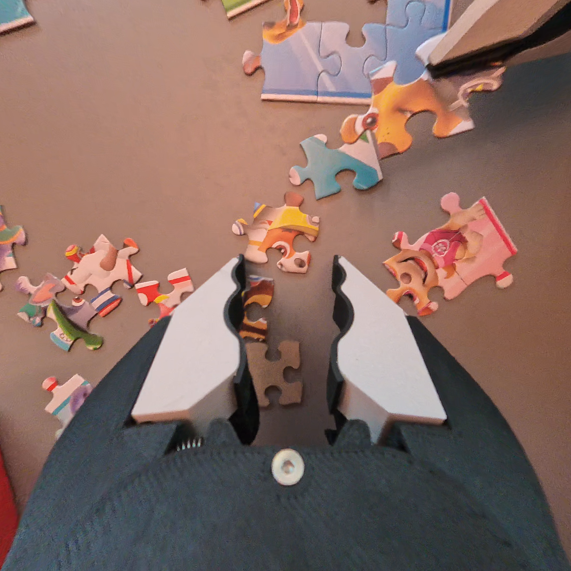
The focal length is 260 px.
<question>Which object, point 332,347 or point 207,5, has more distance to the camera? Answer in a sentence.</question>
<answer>I'd go with point 207,5.</answer>
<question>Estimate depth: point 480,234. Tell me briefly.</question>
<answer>Roughly 5.8 in from the viewpoint.</answer>
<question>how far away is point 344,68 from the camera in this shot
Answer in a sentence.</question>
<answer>The camera is 5.6 in from point 344,68.</answer>
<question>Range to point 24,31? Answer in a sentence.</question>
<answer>Its depth is about 5.8 in.</answer>
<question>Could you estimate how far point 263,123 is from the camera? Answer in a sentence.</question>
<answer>Point 263,123 sits about 5.8 in away.</answer>
